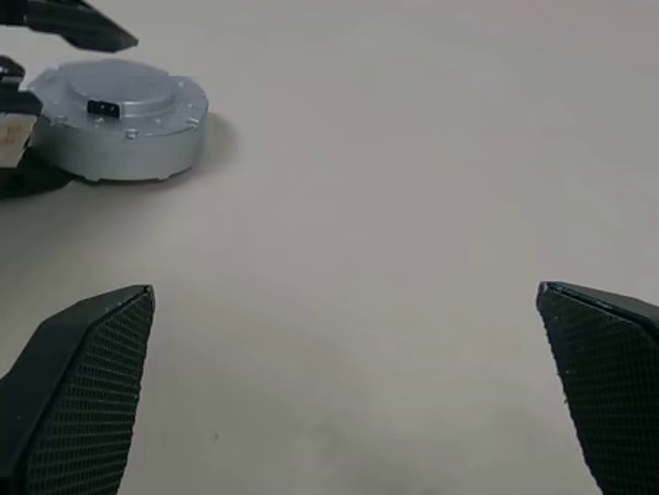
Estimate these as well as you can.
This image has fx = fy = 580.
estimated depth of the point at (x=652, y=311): 82 mm
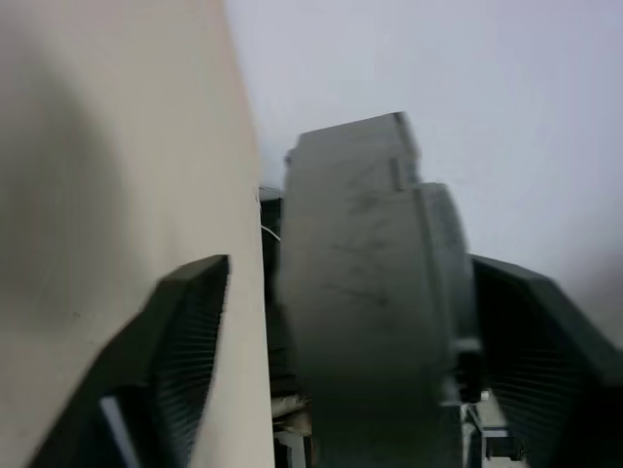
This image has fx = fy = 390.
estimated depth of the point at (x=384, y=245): 77 mm
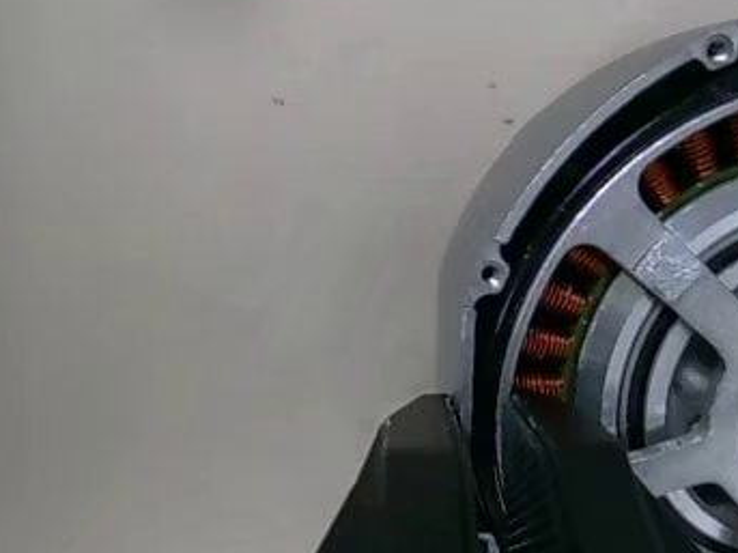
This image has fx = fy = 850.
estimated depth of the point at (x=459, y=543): 66 mm
